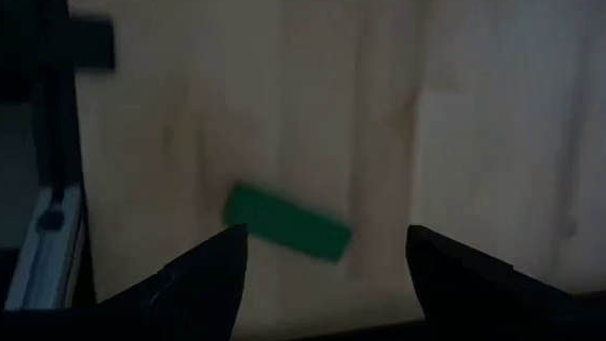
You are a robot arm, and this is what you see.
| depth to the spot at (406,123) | 22.8 cm. |
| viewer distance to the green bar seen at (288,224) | 20.7 cm. |
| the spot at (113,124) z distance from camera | 18.5 cm. |
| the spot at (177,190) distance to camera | 19.8 cm. |
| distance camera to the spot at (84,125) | 18.2 cm. |
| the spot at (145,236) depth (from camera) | 19.7 cm. |
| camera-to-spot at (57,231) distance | 17.3 cm. |
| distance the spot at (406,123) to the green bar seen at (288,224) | 10.2 cm. |
